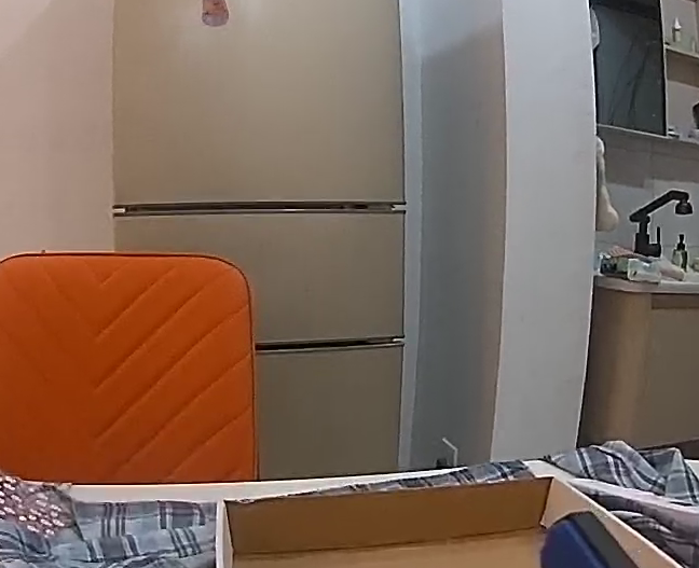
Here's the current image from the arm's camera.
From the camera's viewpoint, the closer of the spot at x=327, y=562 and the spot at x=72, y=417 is the spot at x=327, y=562.
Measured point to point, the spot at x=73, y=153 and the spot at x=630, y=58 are 1629 mm apart.
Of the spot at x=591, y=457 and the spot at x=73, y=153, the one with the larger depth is the spot at x=73, y=153.
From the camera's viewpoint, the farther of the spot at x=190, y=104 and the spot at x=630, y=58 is the spot at x=630, y=58.
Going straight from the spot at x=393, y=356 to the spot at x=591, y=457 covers 676 mm.
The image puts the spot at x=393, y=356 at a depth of 1231 mm.
